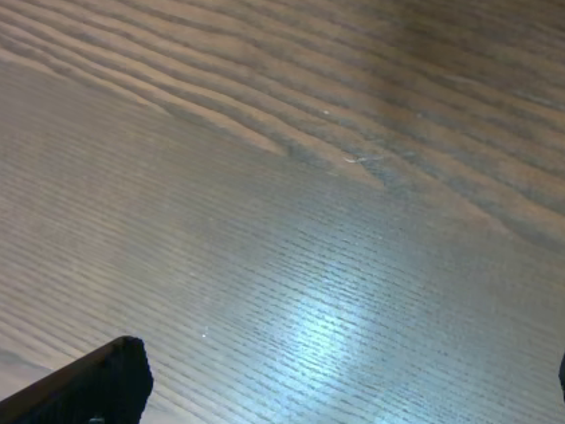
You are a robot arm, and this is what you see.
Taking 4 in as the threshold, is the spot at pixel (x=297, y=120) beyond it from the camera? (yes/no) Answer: Yes.
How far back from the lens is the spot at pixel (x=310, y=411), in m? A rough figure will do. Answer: Approximately 0.26 m.
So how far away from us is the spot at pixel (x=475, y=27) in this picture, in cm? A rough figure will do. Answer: Approximately 21 cm.
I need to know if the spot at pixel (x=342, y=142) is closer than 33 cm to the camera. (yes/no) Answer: Yes.
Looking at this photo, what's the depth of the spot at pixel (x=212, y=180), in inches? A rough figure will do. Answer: Approximately 11 in.
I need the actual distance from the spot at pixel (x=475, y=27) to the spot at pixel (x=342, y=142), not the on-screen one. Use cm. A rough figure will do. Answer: Approximately 9 cm.
